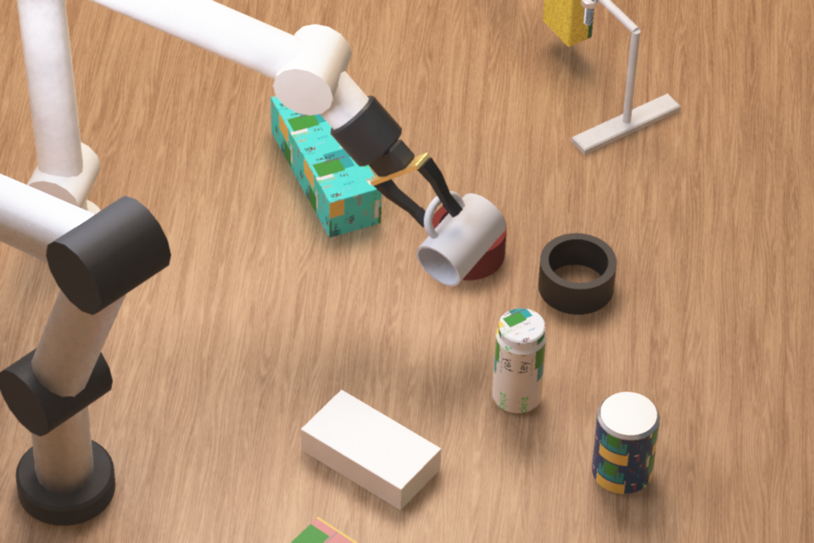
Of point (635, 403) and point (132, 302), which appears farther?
point (132, 302)

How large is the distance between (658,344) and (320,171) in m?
0.49

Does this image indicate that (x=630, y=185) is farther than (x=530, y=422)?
Yes

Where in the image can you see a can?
(625, 442)

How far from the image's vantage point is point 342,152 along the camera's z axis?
12.418ft

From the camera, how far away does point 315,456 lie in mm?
3516

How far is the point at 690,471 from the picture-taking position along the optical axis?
351.8cm

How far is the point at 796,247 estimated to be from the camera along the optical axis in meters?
3.78

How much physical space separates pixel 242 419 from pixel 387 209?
1.319 feet

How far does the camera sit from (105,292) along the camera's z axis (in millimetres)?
3013

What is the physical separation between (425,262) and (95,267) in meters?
0.65

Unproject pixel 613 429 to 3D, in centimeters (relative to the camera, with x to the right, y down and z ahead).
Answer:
(24.2, 18.5, 341.6)

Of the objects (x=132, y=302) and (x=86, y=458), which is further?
(x=132, y=302)

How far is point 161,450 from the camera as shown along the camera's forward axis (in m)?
3.52

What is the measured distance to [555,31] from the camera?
397.9 cm

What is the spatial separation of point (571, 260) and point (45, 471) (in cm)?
75.7

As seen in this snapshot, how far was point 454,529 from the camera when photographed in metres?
3.45

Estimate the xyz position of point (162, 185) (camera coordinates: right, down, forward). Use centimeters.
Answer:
(-32.2, -11.3, 383.0)
